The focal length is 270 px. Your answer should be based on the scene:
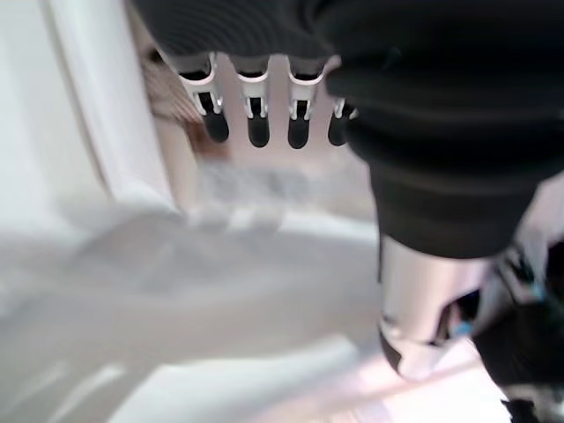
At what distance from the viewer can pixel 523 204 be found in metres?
0.064

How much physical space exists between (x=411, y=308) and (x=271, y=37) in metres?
0.098

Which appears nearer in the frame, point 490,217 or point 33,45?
point 490,217

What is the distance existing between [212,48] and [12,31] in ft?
0.832

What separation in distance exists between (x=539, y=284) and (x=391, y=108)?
0.228 metres

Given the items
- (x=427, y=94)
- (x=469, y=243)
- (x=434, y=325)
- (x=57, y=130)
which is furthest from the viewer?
(x=57, y=130)

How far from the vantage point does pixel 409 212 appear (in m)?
0.074

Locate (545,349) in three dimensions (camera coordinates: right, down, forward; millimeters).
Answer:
(173, 83, 185)

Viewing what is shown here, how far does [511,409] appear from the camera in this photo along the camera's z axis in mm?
200

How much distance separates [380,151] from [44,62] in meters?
0.298

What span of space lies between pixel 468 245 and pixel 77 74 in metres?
0.312

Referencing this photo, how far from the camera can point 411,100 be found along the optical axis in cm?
5.2

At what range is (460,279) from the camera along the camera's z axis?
0.275 feet

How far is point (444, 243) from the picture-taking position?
0.245 feet

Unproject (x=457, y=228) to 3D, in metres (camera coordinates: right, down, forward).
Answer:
(0.043, 0.000, 0.070)

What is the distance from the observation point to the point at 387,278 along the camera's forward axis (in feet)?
0.339

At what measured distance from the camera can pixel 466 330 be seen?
0.111 m

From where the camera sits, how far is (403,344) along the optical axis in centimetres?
12.4

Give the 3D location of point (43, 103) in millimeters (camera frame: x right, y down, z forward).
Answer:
(-210, -107, 237)

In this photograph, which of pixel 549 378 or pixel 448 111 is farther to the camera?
pixel 549 378

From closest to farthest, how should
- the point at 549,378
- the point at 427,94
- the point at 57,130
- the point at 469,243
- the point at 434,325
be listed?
the point at 427,94, the point at 469,243, the point at 434,325, the point at 549,378, the point at 57,130

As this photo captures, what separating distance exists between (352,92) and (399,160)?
18 millimetres

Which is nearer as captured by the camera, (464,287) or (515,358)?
(464,287)
